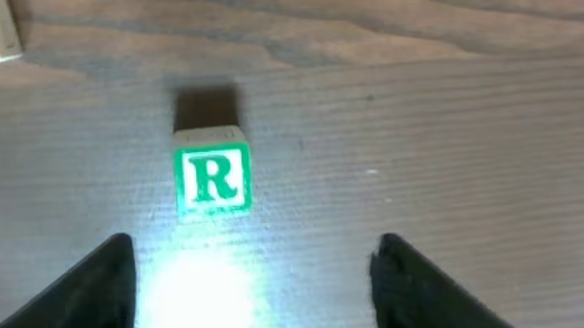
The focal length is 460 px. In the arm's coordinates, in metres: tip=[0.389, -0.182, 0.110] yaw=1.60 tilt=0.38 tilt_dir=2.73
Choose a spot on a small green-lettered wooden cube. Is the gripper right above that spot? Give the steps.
Small green-lettered wooden cube: at (211, 148)
Where the gripper would land: (209, 158)
Offset right in the image: about 0.001 m
Offset up in the image: about 0.004 m
Image right, in the arm's axes = (cos(yaw), sin(yaw)) = (cos(1.60), sin(1.60)) = (-0.029, 1.000)
Image up, in the arm's axes = (-sin(yaw), cos(yaw)) = (-1.000, -0.029)
Move = offset right * image right + offset up * image up = 0.001 * (-0.029, 1.000) + 0.004 * (-1.000, -0.029) = (-0.004, 0.001) m
Target = tip + move = (0.389, -0.182) + (-0.004, 0.001) = (0.385, -0.181) m
Length of the move = sqrt((-0.004)^2 + 0.001^2) = 0.004 m
Lined up (within 0.02 m)? 0.004 < 0.02, so yes
